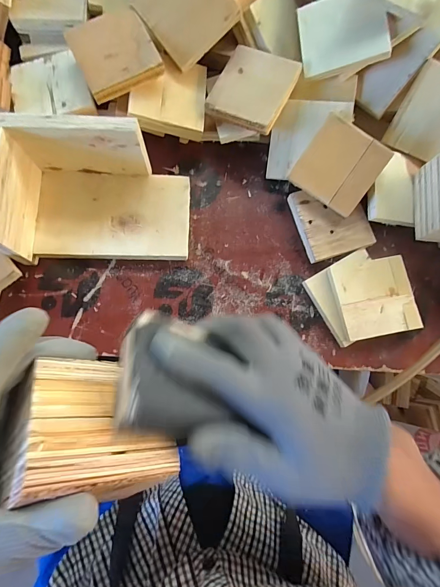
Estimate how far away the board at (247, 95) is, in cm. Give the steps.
Opposite edges: (271, 53), (233, 124)
True span ≈ 9.4 cm
Span in pixels = sqrt((271 - 233)^2 + (124 - 53)^2) = 81 px
Focal length ≈ 320 px
Depth = focal length * true span / span in pixels = 320 * 9.4 / 81 = 37.1 cm
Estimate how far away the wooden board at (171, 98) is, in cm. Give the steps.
Opposite edges: (167, 55), (167, 135)
True span ≈ 9.4 cm
Span in pixels = 135 - 55 = 80 px
Depth = focal length * true span / span in pixels = 320 * 9.4 / 80 = 37.6 cm
